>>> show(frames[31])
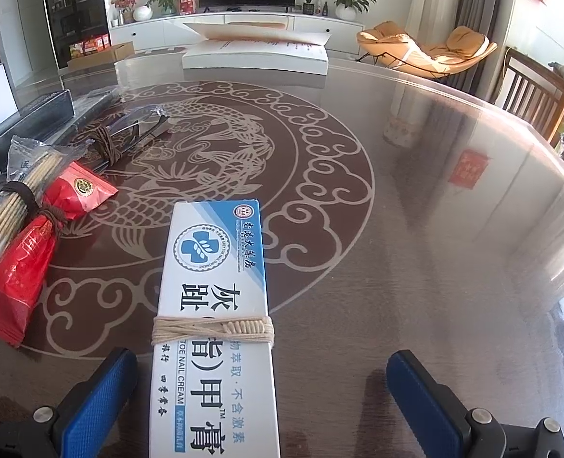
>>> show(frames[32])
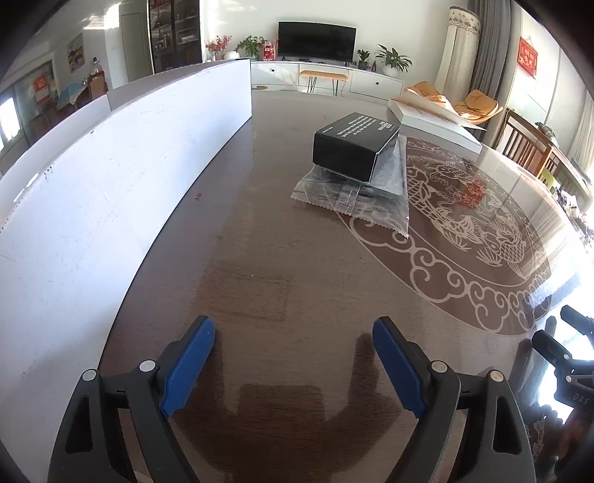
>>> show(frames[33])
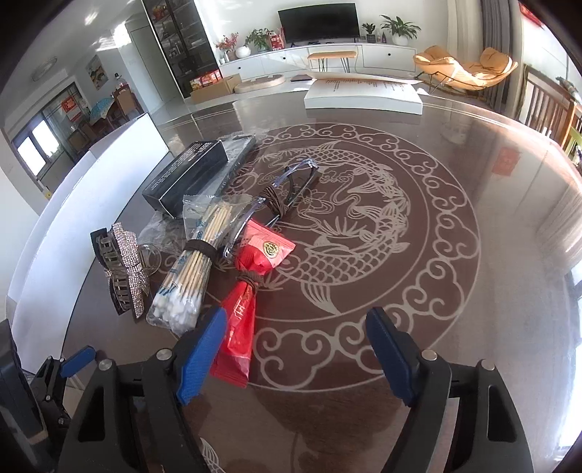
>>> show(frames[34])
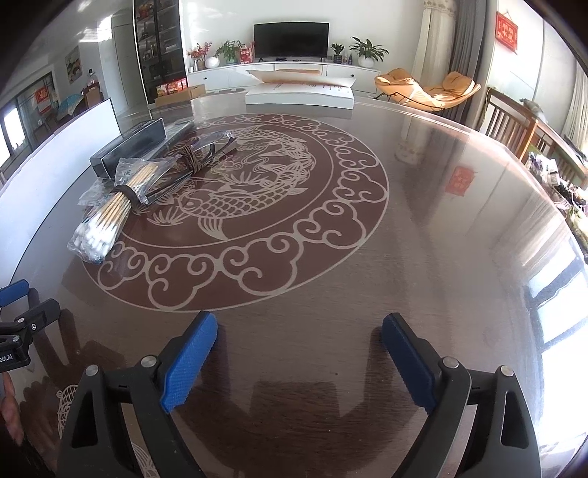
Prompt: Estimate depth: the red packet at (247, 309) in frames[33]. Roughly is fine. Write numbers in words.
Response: Six inches

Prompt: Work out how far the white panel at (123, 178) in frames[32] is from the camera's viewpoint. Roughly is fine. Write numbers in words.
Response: Four inches

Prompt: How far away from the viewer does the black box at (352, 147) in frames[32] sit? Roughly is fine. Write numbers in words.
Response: Seven inches

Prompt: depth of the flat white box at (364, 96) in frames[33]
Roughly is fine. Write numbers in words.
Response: Eleven inches

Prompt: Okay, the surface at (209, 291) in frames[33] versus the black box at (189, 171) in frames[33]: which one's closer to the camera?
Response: The surface at (209, 291) in frames[33]

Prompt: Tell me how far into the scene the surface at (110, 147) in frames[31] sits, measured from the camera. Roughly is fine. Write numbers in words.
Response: Seven inches

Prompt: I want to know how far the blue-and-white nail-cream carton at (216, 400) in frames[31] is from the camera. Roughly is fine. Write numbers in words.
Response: Three inches

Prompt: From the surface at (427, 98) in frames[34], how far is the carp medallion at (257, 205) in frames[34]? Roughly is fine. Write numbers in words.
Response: Seventy-four inches

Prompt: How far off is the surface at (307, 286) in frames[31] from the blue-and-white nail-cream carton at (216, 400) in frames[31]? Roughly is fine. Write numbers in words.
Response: Three inches

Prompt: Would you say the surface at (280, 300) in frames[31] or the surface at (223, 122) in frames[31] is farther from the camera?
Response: The surface at (223, 122) in frames[31]

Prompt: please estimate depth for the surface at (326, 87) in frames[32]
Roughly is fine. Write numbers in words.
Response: Eighty inches

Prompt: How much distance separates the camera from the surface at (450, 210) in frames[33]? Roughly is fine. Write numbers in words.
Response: Seven inches

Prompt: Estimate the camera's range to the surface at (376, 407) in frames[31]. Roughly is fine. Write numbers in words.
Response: Four inches

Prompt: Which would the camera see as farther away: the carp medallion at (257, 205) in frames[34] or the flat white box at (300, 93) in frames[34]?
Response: The flat white box

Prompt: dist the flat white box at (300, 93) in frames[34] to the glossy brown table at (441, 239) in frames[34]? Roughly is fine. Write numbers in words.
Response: Fourteen inches

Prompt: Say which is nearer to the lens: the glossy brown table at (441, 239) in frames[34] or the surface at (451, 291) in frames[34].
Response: The surface at (451, 291) in frames[34]

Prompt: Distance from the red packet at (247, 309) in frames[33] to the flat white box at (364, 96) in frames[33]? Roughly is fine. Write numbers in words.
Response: Fourteen inches

